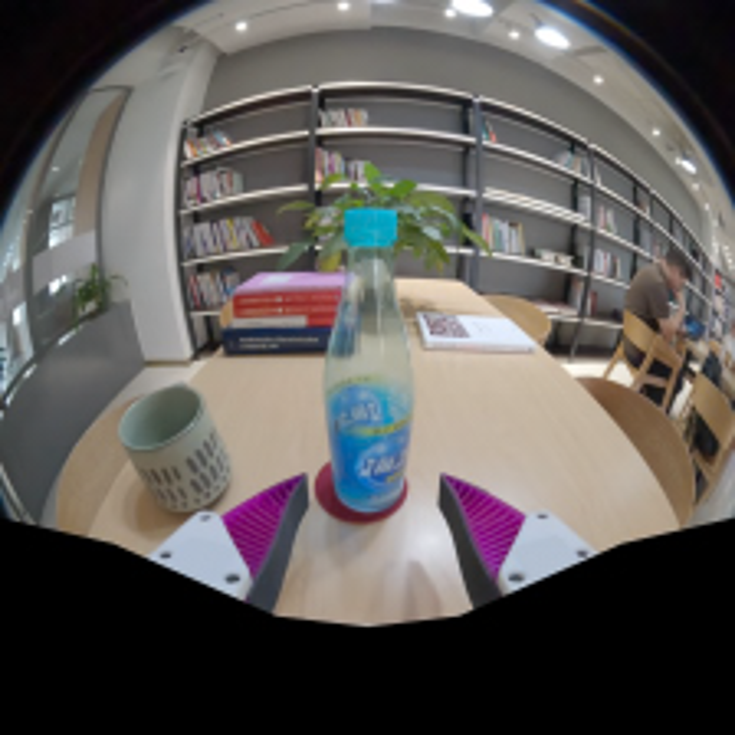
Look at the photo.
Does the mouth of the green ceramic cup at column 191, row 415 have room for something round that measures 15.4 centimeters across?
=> no
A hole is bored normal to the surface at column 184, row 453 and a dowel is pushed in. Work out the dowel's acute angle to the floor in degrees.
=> 2
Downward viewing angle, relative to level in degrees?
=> 29
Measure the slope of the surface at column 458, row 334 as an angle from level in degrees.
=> 2
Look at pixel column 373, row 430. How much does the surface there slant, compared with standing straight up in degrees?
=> 3
